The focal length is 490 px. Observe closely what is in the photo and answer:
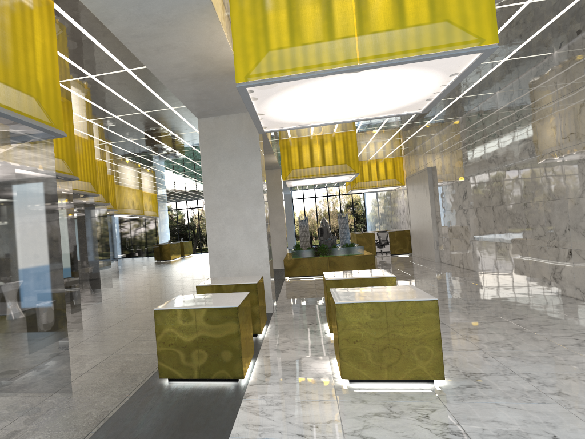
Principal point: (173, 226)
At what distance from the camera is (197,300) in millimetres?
7933

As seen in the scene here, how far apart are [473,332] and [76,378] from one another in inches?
289

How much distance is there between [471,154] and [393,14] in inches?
569

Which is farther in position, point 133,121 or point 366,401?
point 133,121

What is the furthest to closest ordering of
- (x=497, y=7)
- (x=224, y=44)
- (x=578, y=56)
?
1. (x=578, y=56)
2. (x=497, y=7)
3. (x=224, y=44)

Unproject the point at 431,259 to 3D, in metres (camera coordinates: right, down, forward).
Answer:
(12.73, 1.60, 24.16)

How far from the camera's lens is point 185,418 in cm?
595

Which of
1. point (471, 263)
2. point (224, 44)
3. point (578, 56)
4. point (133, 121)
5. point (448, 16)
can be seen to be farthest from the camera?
point (471, 263)

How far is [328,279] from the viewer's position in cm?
957

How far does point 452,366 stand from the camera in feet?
23.6

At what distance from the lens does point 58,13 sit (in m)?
7.77

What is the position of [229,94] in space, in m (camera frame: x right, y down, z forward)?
(1.30, -3.04, 11.21)

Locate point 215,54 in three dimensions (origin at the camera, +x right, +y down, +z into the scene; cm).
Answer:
(74, -304, 858)

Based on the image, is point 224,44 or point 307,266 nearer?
point 224,44

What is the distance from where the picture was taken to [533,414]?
17.4 feet

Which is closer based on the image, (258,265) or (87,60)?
(87,60)

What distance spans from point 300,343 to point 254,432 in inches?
166

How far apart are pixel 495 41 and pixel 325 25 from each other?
1920 millimetres

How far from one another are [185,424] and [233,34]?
4977 millimetres

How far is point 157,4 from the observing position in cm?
658

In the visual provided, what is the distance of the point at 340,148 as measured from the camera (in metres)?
19.9

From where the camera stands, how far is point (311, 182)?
21.9m

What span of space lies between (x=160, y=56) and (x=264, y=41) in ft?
8.65
